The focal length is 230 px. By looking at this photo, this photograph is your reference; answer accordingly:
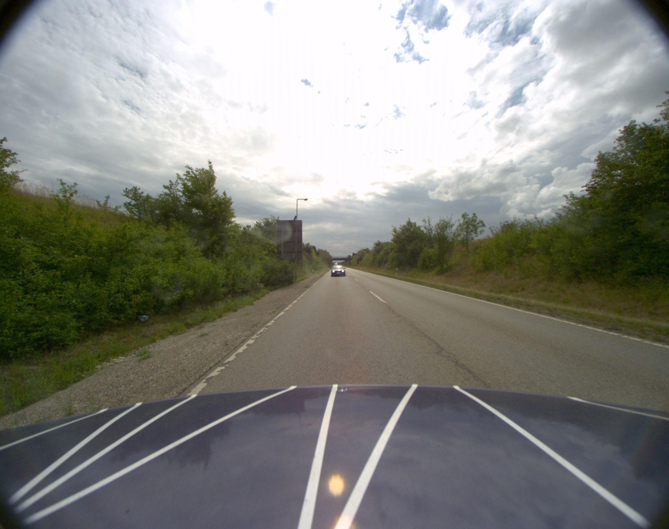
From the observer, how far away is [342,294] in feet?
42.9

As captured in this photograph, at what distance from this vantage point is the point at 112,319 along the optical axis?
19.5 feet

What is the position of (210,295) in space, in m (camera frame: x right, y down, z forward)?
(-5.20, 1.15, 9.74)

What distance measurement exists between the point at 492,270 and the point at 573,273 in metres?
6.02

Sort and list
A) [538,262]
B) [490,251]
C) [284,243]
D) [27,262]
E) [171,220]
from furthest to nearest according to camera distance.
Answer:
[284,243]
[490,251]
[171,220]
[538,262]
[27,262]

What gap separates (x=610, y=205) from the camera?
895 centimetres

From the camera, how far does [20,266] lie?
4.88 meters

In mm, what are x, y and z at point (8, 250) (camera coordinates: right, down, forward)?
(-6408, -330, 4606)

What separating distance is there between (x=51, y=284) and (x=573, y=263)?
57.1 ft

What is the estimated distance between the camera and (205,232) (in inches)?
668

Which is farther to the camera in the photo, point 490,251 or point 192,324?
point 490,251

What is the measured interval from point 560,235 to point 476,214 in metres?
12.9

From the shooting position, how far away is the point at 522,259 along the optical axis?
15.1 metres

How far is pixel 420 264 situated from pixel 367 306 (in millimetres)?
21134

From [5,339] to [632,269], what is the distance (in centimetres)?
1659

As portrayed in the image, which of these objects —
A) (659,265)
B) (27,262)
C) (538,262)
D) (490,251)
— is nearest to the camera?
(27,262)

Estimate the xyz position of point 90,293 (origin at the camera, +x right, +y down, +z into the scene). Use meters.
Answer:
(-5.90, 0.64, 5.65)

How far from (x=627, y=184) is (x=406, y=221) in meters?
27.4

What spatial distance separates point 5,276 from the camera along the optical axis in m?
5.16

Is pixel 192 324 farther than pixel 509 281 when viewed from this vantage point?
No

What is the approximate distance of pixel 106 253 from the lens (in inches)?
264

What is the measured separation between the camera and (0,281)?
4687 millimetres
